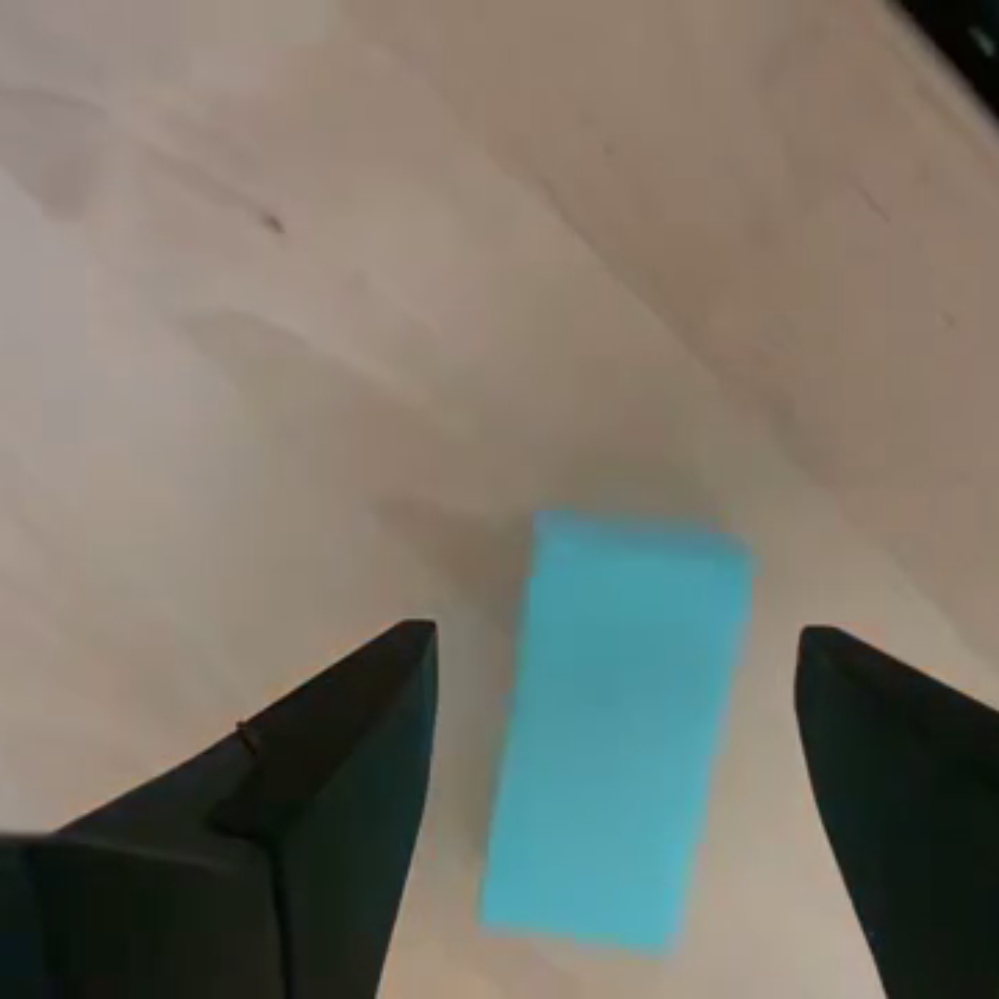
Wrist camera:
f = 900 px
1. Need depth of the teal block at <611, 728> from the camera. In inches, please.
It's roughly 5.0 in from the lens.
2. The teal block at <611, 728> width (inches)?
The teal block at <611, 728>: about 1.2 in.
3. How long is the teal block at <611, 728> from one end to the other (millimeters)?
63 mm.
